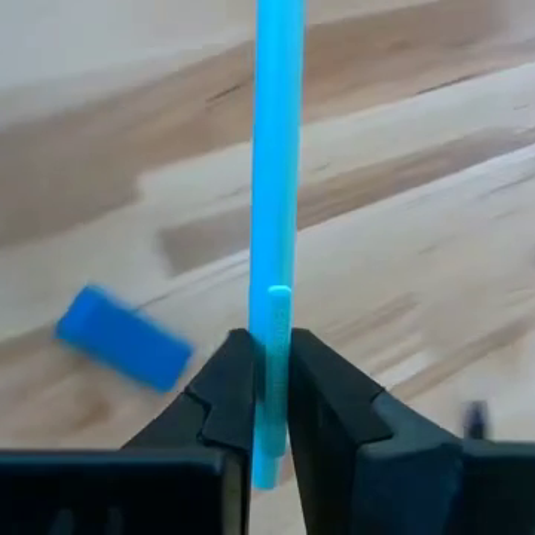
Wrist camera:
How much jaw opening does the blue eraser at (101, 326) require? That'd be about 2.2cm.
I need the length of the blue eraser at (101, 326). 5.1cm end to end.
